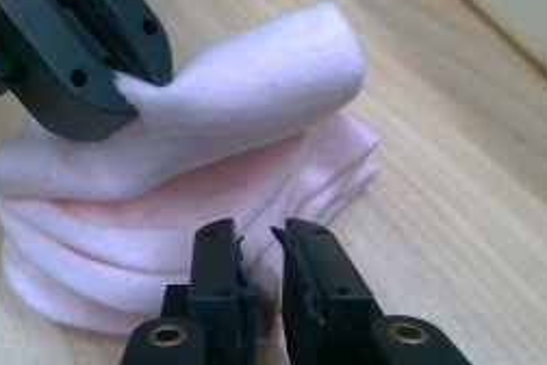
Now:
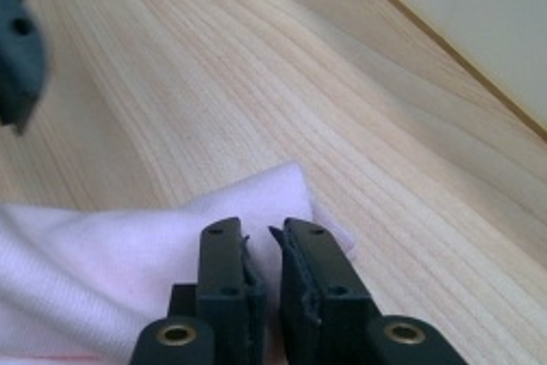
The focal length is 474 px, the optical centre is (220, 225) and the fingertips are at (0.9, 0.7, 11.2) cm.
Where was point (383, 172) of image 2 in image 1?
[380, 103]
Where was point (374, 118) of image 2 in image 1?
[371, 50]
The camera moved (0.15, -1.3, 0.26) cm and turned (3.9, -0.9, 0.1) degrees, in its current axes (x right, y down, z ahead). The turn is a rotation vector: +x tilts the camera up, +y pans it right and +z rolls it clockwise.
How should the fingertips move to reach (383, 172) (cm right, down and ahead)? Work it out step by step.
Same point in image 1: (380, 103)
Lens distortion: small
Without the rotation = (380, 103) rotated by (-3.9, 0.9, -0.1) degrees = (386, 136)
Disparity in y = 136 − 172 = -36 px
Pixels from centre = 136 − 225 = -89 px
Depth = (focal length × move down − pixels from centre × move ahead) / disparity = (474 × (-1.3) − (-89) × 0.26) / (-36) = (-616.2 − (-23.14)) / (-36) = -593.06 / (-36) = 16.5 cm
Right of the camera = (x − centre x) × depth / focal length = (383 − 220) × 16.5 / 474 = 5.7 cm
Down from the camera = (y − centre y) × depth / focal length = (172 − 225) × 16.5 / 474 = -1.8 cm
Offset = (right, down, depth) − fingertips = (5.7, -1.8, 16.5) − (0.9, 0.7, 11.2) = (4.8, -2.5, 5.3) cm
Between the fingers? no
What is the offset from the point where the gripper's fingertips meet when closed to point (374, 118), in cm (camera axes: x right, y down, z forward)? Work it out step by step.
Same point in image 1: (371, 50)
Lens distortion: small
Without the rotation = (371, 50) rotated by (-3.9, 0.9, -0.1) degrees = (375, 85)
Disparity in y = 85 − 118 = -33 px
Pixels from centre = 85 − 225 = -140 px
Depth = (focal length × move down − pixels from centre × move ahead) / disparity = (474 × (-1.3) − (-140) × 0.26) / (-33) = (-616.2 − (-36.4)) / (-33) = -579.8 / (-33) = 17.6 cm
Right of the camera = (x − centre x) × depth / focal length = (374 − 220) × 17.6 / 474 = 5.7 cm
Down from the camera = (y − centre y) × depth / focal length = (118 − 225) × 17.6 / 474 = -4.0 cm
Offset = (right, down, depth) − fingertips = (5.7, -4.0, 17.6) − (0.9, 0.7, 11.2) = (4.8, -4.7, 6.4) cm
Between the fingers? no
